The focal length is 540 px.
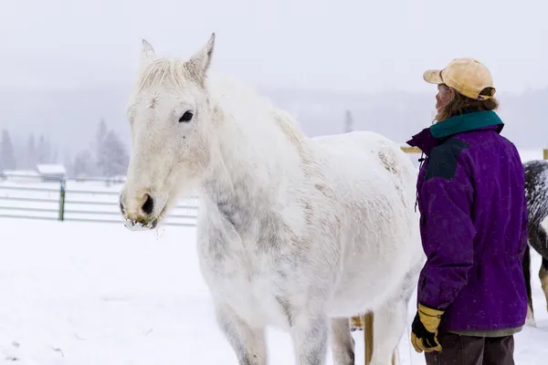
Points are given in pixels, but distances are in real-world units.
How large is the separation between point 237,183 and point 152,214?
1.77 feet

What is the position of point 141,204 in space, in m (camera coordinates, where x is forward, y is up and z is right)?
(2.17, -0.09, -0.54)

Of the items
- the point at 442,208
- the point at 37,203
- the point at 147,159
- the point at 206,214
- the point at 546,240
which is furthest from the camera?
the point at 37,203

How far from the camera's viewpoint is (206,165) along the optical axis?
2.48m

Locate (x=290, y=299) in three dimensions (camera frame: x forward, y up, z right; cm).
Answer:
(257, -56, 8)

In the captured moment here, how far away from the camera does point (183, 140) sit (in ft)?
7.60

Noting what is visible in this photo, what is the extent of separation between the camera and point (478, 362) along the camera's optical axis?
196 centimetres

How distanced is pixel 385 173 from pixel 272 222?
1.33m

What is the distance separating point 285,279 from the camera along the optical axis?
8.36 ft

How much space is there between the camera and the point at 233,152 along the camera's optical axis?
8.57 feet

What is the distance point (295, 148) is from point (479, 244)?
1257 mm

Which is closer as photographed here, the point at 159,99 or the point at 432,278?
the point at 432,278

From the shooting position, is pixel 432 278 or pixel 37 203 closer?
pixel 432 278

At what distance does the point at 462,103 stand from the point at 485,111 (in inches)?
3.5

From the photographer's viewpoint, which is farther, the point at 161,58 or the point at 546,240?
the point at 546,240

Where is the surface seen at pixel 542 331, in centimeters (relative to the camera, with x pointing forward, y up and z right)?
(573, -159, 287)

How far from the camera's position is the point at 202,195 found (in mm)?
2682

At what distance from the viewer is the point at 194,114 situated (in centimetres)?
235

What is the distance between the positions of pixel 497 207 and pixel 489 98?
408 mm

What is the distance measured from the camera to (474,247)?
1.92 meters

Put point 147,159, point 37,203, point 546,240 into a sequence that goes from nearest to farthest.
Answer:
point 147,159 < point 546,240 < point 37,203

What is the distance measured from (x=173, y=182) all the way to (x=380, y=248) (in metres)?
1.40

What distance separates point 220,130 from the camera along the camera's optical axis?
8.44ft
